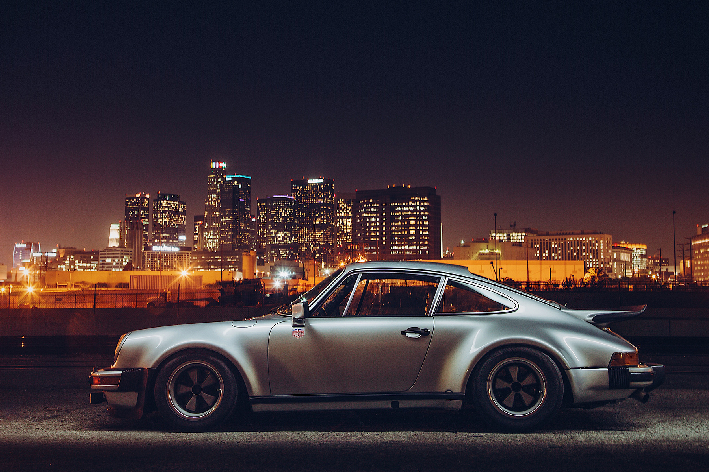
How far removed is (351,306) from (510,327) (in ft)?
4.69

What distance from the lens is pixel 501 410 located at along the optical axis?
4605 millimetres

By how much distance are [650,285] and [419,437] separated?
5772 centimetres

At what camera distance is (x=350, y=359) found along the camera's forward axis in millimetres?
4637

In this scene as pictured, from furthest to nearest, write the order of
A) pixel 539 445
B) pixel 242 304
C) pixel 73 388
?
pixel 242 304 > pixel 73 388 > pixel 539 445

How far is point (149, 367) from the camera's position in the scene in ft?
15.4

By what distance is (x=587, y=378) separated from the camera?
4.56m

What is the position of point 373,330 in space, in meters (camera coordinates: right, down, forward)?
(0.16, 0.83, 4.68)

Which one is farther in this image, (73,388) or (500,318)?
(73,388)

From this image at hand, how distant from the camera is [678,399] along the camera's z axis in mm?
5969

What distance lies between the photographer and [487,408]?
180 inches

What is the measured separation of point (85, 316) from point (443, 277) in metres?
27.3

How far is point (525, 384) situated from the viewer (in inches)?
182

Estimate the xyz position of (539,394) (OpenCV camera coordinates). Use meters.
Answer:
(1.60, 1.38, 4.61)

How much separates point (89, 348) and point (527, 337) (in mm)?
10759

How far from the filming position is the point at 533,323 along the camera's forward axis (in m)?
4.71

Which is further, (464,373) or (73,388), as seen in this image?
(73,388)

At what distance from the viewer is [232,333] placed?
15.6 feet

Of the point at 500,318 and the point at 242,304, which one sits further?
the point at 242,304

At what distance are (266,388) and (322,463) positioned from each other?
100cm

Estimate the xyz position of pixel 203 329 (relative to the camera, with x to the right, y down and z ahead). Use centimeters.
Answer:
(-137, 85, 482)

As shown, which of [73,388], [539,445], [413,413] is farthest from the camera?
[73,388]

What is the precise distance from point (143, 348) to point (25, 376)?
185 inches
